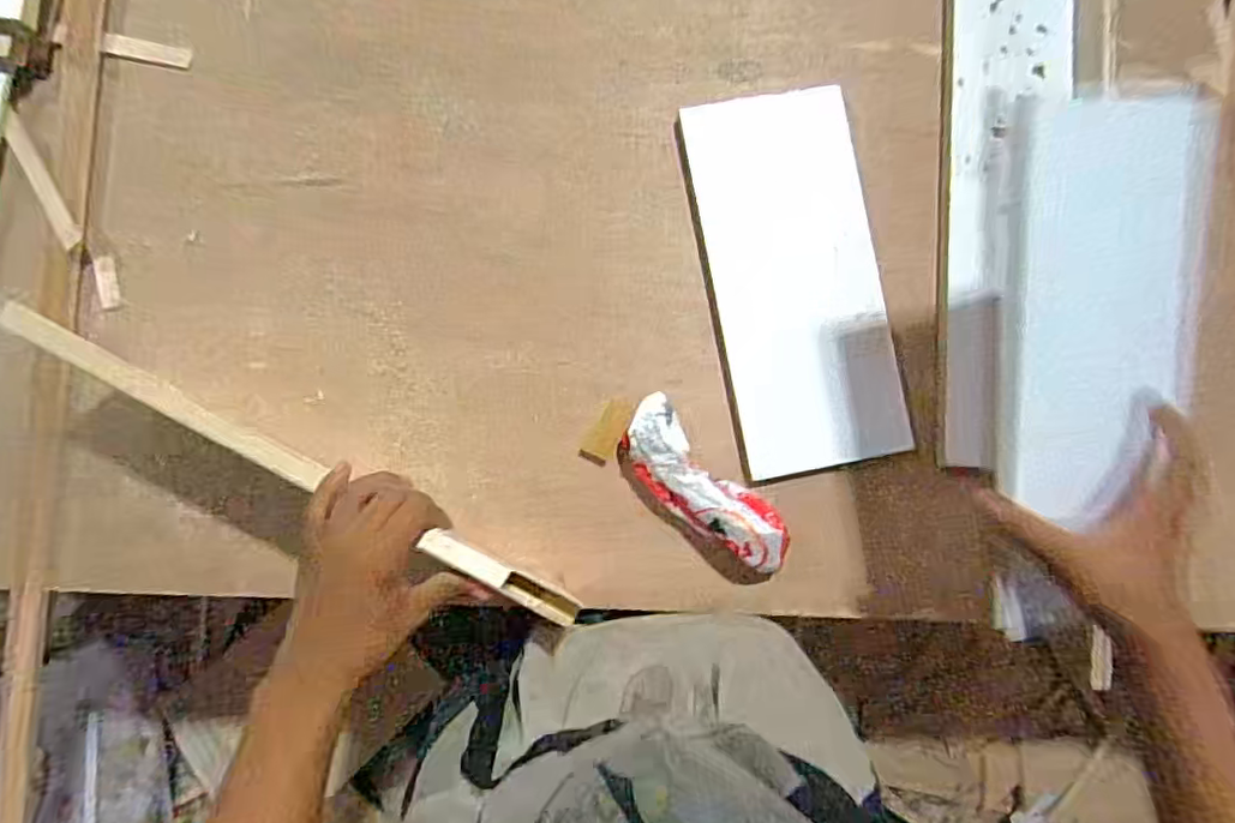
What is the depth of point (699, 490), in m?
0.59
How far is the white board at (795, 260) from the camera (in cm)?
65.6
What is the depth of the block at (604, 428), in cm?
64.7
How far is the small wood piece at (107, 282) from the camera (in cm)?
62.1
